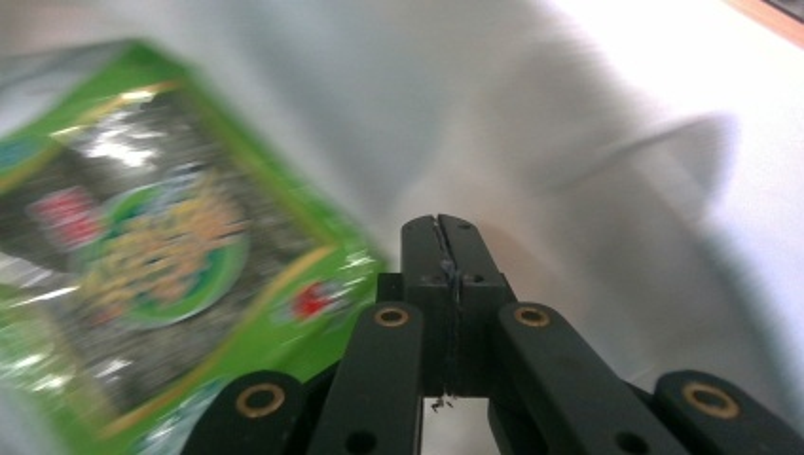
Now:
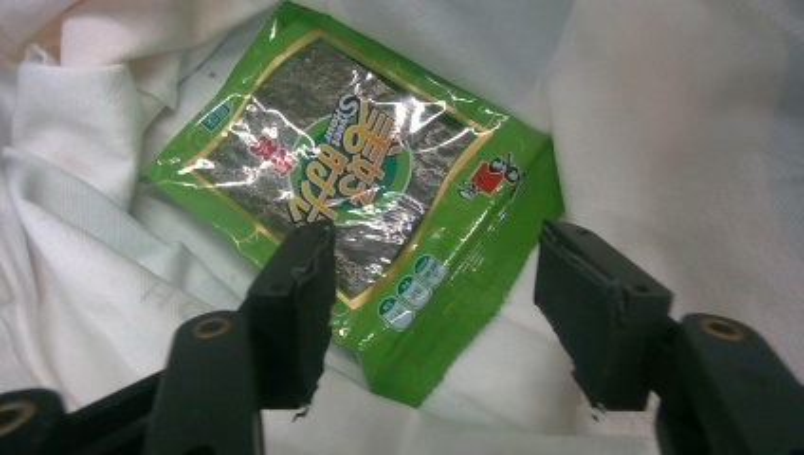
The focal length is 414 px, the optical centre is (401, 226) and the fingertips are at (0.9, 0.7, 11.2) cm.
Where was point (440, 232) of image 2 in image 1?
[244, 353]
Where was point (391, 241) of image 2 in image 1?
[186, 353]
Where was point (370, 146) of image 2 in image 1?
[198, 231]
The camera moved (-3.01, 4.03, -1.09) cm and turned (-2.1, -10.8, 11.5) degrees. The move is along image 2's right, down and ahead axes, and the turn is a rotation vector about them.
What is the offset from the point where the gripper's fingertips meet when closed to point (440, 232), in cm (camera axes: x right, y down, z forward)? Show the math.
Same point in image 1: (244, 353)
Lens distortion: small
With the camera's turn undone = (244, 353) rotated by (2.1, 10.8, -11.5) degrees = (354, 351)
Disparity in y = 351 - 232 = 119 px
Pixels from centre = 351 - 226 = 125 px
Depth = (focal length * move down - pixels from centre * move ahead) / disparity = (414 * 4.03 - 125 * (-1.09)) / 119 = (1668.42 - (-136.25)) / 119 = 1804.67 / 119 = 15.2 cm
Right of the camera = (x - centre x) * depth / focal length = (440 - 401) * 15.2 / 414 = 1.4 cm
Down from the camera = (y - centre y) * depth / focal length = (232 - 226) * 15.2 / 414 = 0.2 cm
From the fingertips = (right, down, depth) - fingertips = (1.4, 0.2, 15.2) - (0.9, 0.7, 11.2) = (0.5, -0.5, 4.0) cm
If I closed now, would that point be between the fingertips? no
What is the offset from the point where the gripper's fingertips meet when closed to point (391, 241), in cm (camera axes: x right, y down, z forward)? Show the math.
Same point in image 1: (186, 353)
Lens distortion: small
With the camera's turn undone = (186, 353) rotated by (2.1, 10.8, -11.5) degrees = (304, 358)
Disparity in y = 358 - 241 = 117 px
Pixels from centre = 358 - 226 = 132 px
Depth = (focal length * move down - pixels from centre * move ahead) / disparity = (414 * 4.03 - 132 * (-1.09)) / 117 = (1668.42 - (-143.88)) / 117 = 1812.3 / 117 = 15.5 cm
Right of the camera = (x - centre x) * depth / focal length = (391 - 401) * 15.5 / 414 = -0.4 cm
Down from the camera = (y - centre y) * depth / focal length = (241 - 226) * 15.5 / 414 = 0.6 cm
From the fingertips = (right, down, depth) - fingertips = (-0.4, 0.6, 15.5) - (0.9, 0.7, 11.2) = (-1.3, -0.1, 4.3) cm
If I closed now, would that point be between the fingertips? no
